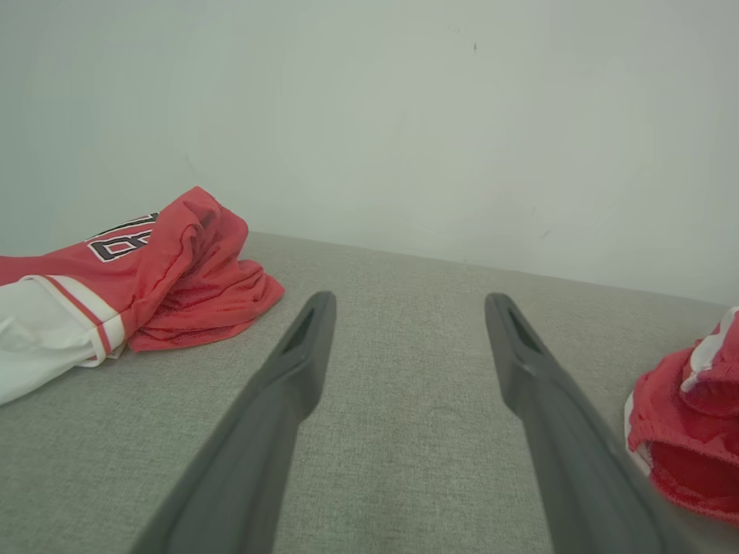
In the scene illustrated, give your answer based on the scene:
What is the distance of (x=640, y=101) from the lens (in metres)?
0.516

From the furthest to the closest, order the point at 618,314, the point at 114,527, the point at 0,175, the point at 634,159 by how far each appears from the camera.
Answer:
1. the point at 0,175
2. the point at 634,159
3. the point at 618,314
4. the point at 114,527

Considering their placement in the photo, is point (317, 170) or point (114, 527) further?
point (317, 170)

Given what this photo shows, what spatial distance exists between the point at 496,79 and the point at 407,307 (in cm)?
38.9

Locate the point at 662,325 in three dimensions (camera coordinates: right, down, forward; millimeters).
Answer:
(306, 50, 361)

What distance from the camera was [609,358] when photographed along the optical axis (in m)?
0.294

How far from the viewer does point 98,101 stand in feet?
1.947

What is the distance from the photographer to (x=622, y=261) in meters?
0.617

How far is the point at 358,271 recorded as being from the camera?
0.393 m

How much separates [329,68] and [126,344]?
45.5cm

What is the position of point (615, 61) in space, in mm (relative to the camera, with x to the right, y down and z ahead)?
(345, -303, 500)

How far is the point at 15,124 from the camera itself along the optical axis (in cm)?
61.9

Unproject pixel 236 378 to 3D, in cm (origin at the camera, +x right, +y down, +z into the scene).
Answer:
(-8.5, 6.7, 24.6)

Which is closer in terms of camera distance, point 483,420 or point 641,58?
point 483,420

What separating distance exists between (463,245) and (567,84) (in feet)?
0.915

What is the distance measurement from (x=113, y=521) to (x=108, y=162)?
62.8 cm

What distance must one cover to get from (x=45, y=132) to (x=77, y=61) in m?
0.132

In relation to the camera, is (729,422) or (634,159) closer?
(729,422)

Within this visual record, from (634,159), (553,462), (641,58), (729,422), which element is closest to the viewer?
(553,462)

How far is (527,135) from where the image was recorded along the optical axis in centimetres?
55.1

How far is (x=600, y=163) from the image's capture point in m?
0.556

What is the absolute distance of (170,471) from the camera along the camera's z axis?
19.2 cm

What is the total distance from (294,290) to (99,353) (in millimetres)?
150
